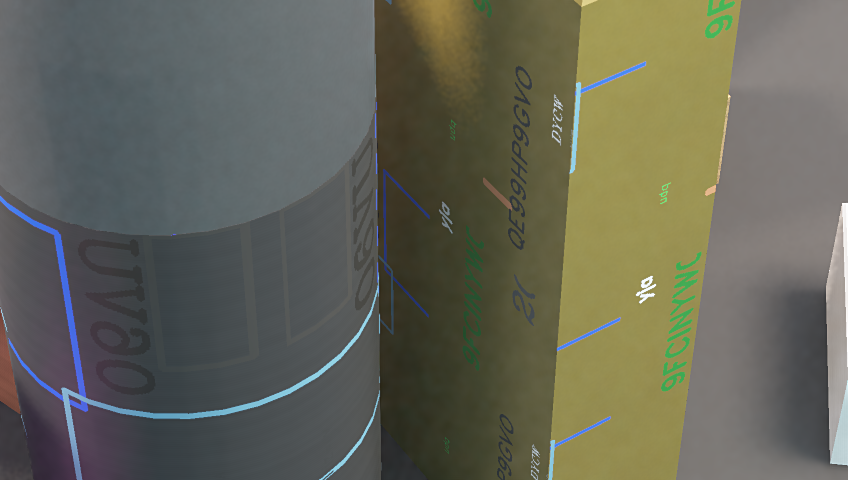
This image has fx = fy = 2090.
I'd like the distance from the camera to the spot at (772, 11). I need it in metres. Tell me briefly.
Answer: 0.656 metres, roughly.
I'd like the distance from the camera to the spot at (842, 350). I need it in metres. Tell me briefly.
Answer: 0.515 metres, roughly.
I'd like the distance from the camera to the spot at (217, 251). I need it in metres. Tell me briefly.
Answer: 0.367 metres, roughly.
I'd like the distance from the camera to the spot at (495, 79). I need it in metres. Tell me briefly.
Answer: 0.405 metres, roughly.
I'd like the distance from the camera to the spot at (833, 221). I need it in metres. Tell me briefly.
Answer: 0.586 metres, roughly.
